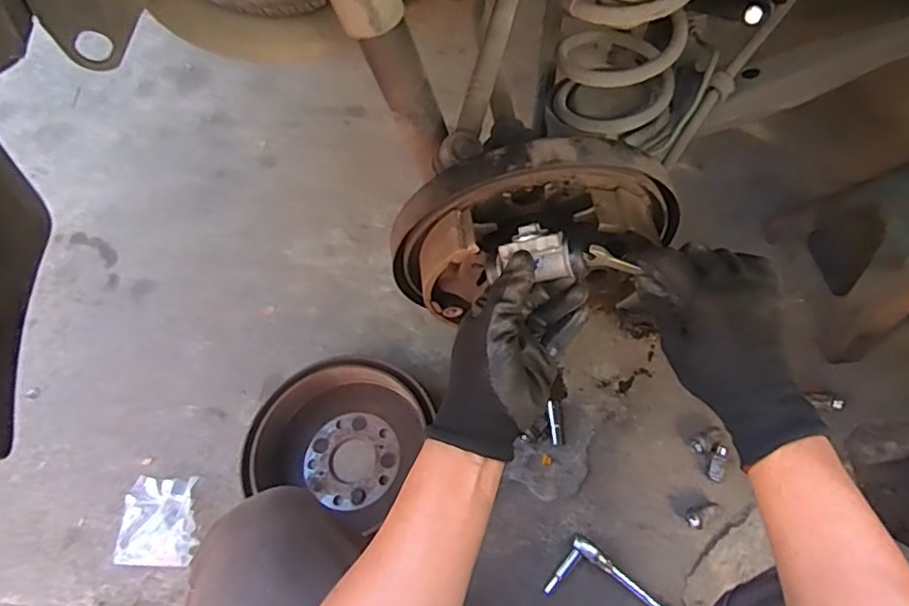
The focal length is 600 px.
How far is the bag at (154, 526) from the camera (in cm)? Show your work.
Edge pixels: (154, 478), (154, 567)
Real size ≈ 12.3 cm
Apparent size = 567 - 478 = 89 px
Distance = focal length * real size / apparent size = 600 * 12.3 / 89 = 82.9 cm
